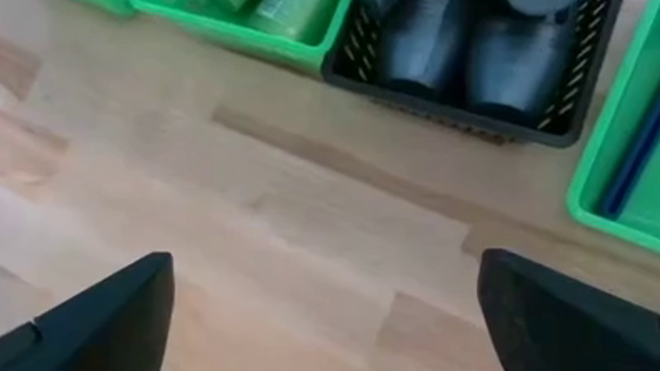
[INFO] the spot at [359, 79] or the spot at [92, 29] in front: the spot at [359, 79]
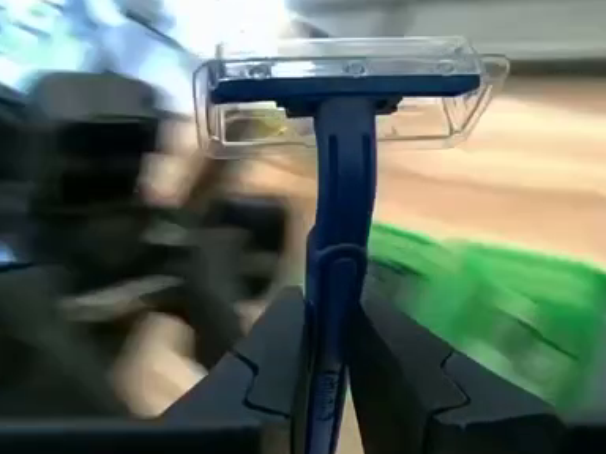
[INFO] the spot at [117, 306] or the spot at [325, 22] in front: the spot at [117, 306]
